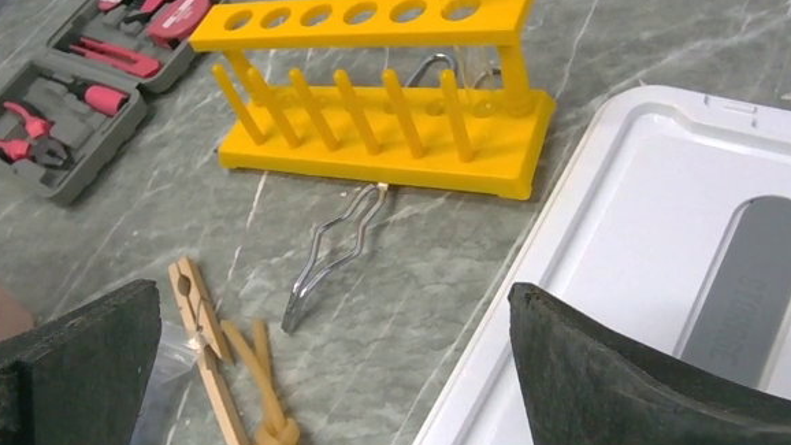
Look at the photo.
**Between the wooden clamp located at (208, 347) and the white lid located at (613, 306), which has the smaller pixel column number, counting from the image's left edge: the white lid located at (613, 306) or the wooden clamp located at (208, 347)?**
the wooden clamp

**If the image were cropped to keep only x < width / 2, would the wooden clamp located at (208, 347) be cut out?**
no

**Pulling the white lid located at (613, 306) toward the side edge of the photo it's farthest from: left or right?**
left

